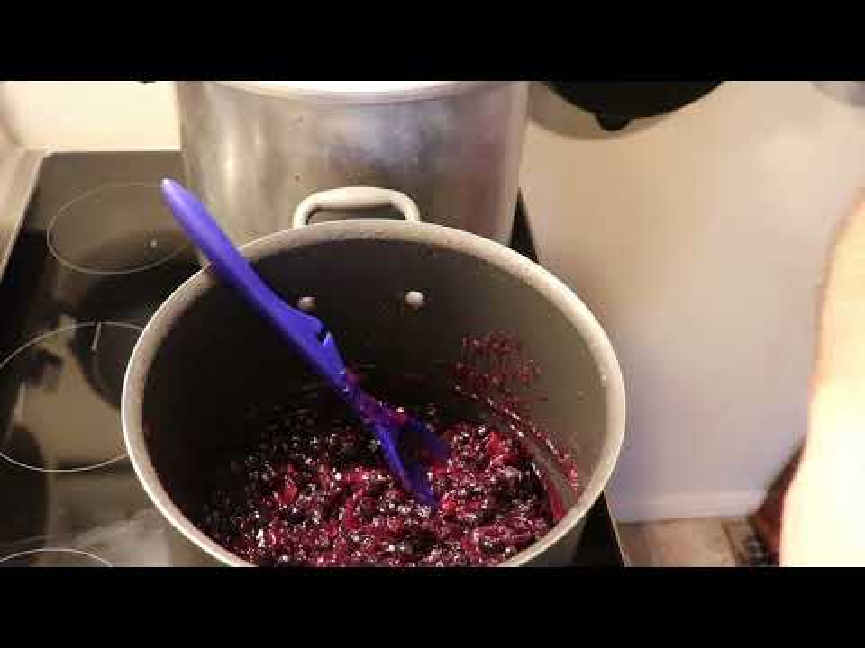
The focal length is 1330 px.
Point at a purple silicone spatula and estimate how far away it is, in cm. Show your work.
Location: (310, 346)
Edge pixels: (163, 180), (433, 504)
Size in the image = √((433 - 163)² + (504 - 180)²) = 422 px
True size ≈ 22.1 cm
Distance = focal length · true size / size in the image = 1330 · 22.1 / 422 = 69.7 cm
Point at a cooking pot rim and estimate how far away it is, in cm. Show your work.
Location: (366, 234)
Edge pixels: (128, 368), (611, 346)
Size in the image = √((611 - 128)² + (368 - 346)²) = 484 px
True size ≈ 23.9 cm
Distance = focal length · true size / size in the image = 1330 · 23.9 / 484 = 65.7 cm
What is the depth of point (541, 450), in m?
0.729
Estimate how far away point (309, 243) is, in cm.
68.1
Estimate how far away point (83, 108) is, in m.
0.912
